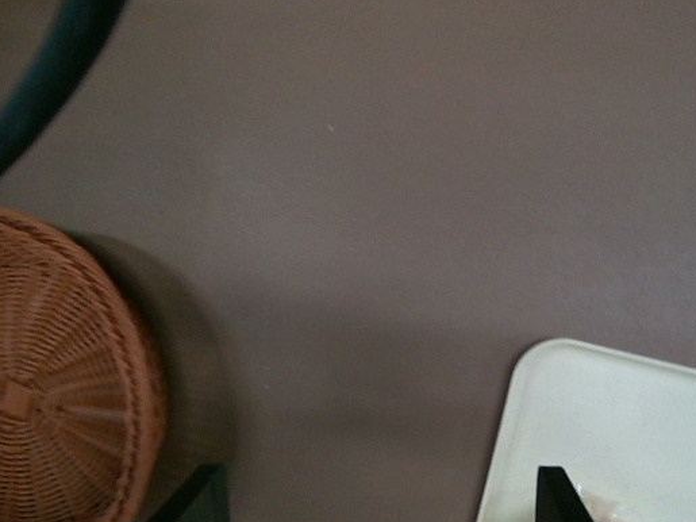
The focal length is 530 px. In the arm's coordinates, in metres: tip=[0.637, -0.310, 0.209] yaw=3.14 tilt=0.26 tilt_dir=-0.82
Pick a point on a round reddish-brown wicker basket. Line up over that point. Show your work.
Round reddish-brown wicker basket: pixel (77, 395)
Spot straight below the gripper: (459, 385)
Gap right in the image ~ -0.293 m
Gap up in the image ~ -0.008 m
Image right, in the arm's axes = (cos(yaw), sin(yaw)) = (cos(3.14), sin(3.14)) = (-1.000, 0.002)
Image up, in the arm's axes = (-sin(yaw), cos(yaw)) = (-0.002, -1.000)
Move = gap right * image right + gap up * image up = -0.293 * (-1.000, 0.002) + (-0.008) * (-0.002, -1.000) = (0.293, 0.007) m
New position = tip + move = (0.637, -0.310) + (0.293, 0.007) = (0.930, -0.303) m
Distance to move = sqrt(0.293**2 + 0.007**2) = 0.293 m
Lined up before the move (within 0.02 m)? 0.293 >= 0.02, so no
